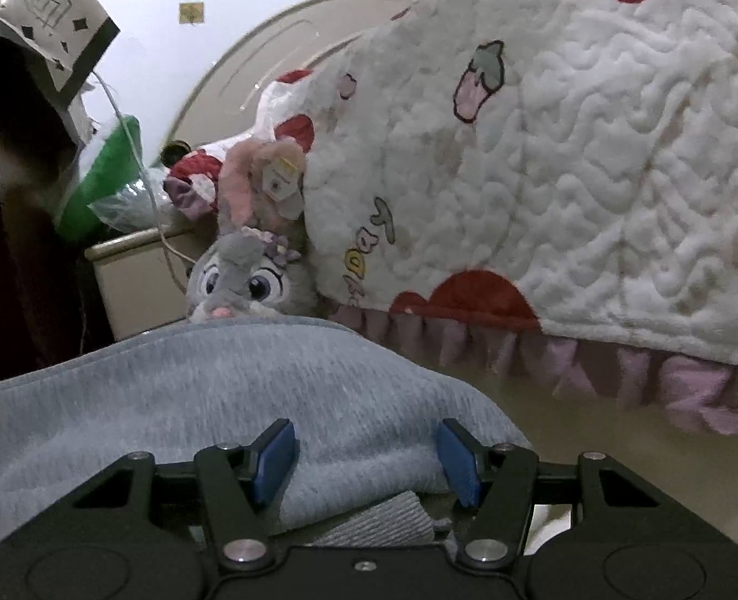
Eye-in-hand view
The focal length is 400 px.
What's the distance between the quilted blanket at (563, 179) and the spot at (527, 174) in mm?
32 mm

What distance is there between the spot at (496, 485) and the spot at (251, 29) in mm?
1199 mm

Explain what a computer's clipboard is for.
It temporarily holds copied or cut data so that it can be pasted somewhere else.

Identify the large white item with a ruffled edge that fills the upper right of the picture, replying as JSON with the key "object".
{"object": "quilted blanket"}

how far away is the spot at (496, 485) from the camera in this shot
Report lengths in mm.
75 mm

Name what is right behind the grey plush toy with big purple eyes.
A pink fluffy plush toy

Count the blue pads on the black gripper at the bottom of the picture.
Two

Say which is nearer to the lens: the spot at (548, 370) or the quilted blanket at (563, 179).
the quilted blanket at (563, 179)

